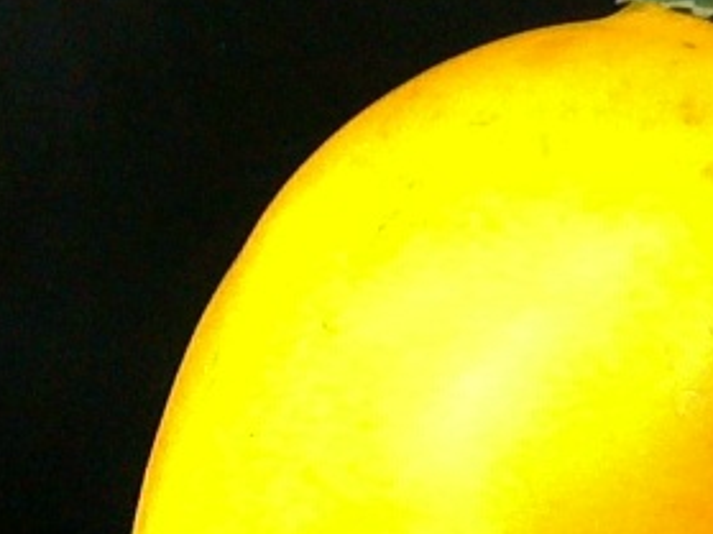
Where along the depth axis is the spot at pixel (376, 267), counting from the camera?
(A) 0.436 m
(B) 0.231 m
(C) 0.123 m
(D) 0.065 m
D
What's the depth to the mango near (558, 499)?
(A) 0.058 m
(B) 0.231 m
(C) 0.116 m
A
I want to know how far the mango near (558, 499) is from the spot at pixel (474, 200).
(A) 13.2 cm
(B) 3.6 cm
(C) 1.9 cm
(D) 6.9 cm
C
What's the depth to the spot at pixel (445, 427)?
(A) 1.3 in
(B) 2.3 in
B
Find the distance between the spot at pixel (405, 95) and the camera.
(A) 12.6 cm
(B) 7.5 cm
B
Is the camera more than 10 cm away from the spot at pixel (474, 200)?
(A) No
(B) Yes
A
